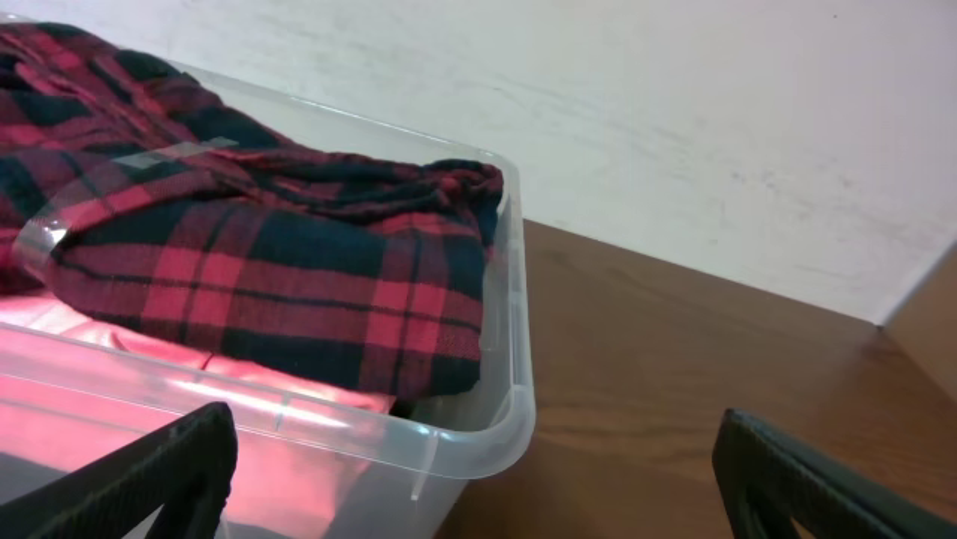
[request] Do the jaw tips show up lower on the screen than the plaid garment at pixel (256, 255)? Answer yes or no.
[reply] yes
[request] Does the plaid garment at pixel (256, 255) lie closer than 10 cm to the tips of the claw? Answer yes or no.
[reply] no
